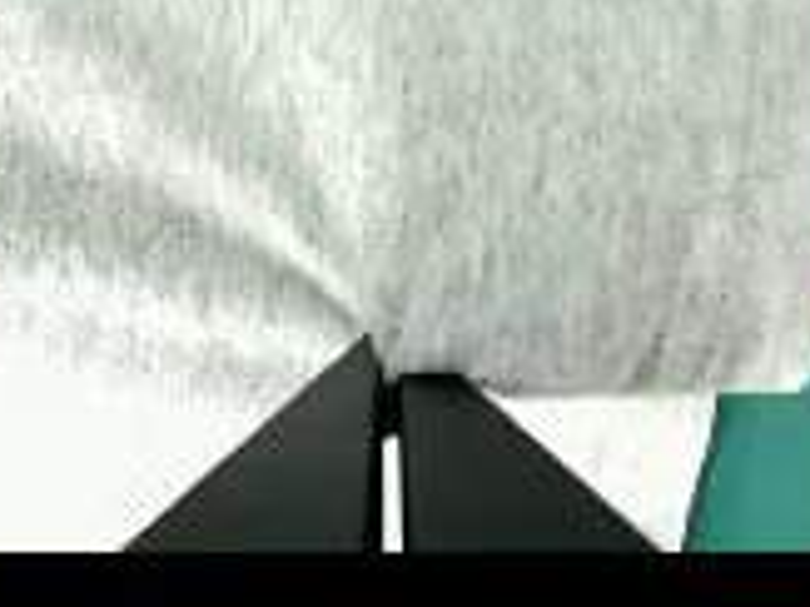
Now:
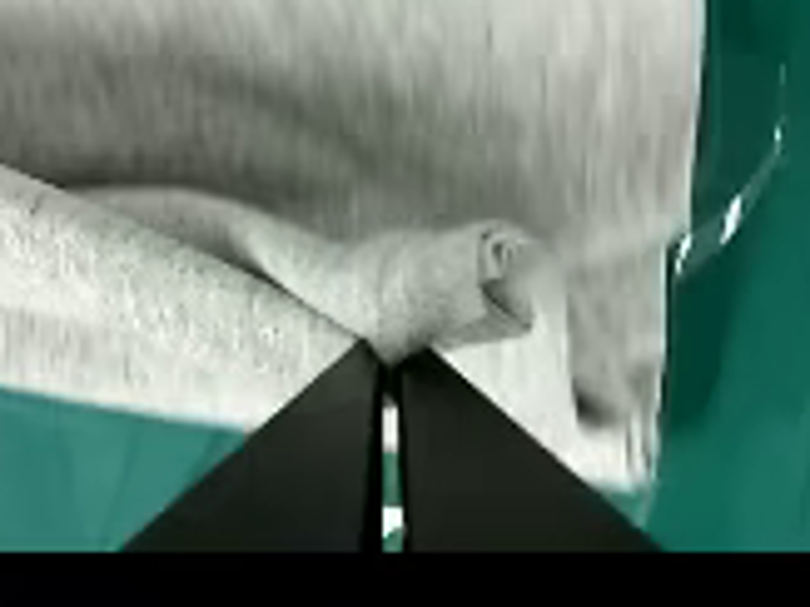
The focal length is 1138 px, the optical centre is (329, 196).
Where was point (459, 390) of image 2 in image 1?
on the gripper
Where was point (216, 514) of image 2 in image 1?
on the gripper
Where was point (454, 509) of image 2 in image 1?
on the gripper
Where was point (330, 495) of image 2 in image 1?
on the gripper
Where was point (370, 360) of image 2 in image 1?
on the gripper
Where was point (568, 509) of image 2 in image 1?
on the gripper
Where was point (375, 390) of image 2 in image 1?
on the gripper
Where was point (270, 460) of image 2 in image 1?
on the gripper
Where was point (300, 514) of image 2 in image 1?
on the gripper
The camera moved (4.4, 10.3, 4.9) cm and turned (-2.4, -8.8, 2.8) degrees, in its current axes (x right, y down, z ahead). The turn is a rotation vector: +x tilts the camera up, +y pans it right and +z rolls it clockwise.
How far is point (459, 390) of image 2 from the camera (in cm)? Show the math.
Same point in image 1: it moves with the camera, so can't triangulate
Estimated depth ≈ 14.2 cm
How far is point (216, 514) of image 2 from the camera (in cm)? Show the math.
Same point in image 1: it moves with the camera, so can't triangulate
Estimated depth ≈ 11.0 cm
